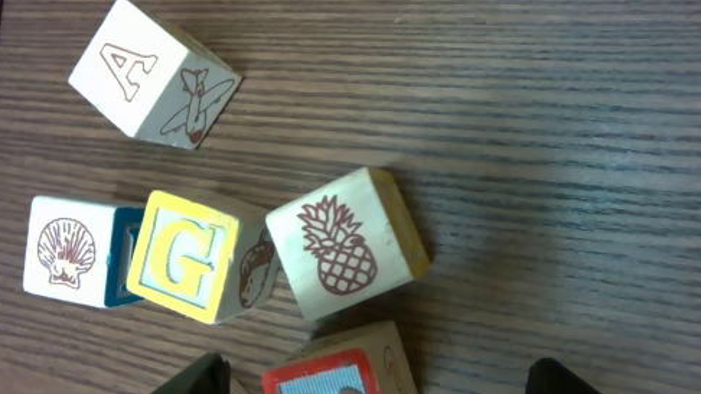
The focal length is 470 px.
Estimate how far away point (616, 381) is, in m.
0.130
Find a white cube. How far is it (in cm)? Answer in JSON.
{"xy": [149, 75], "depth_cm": 13.2}
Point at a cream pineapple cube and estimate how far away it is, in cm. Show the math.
Location: (351, 250)
Endpoints: (323, 188), (370, 297)
Size in pixels = √((370 − 323)² + (297 − 188)²) = 119 px
Real size ≈ 2.9 cm
Distance = focal length × real size ÷ size in pixels = 470 × 2.9 ÷ 119 = 11.5 cm
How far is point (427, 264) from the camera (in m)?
0.136
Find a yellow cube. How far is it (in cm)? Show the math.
Location: (202, 270)
Endpoints: (139, 238), (275, 276)
Size in pixels = √((275 − 139)² + (276 − 238)²) = 141 px
Real size ≈ 4.1 cm
Distance = focal length × real size ÷ size in pixels = 470 × 4.1 ÷ 141 = 13.7 cm
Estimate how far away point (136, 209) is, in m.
0.139
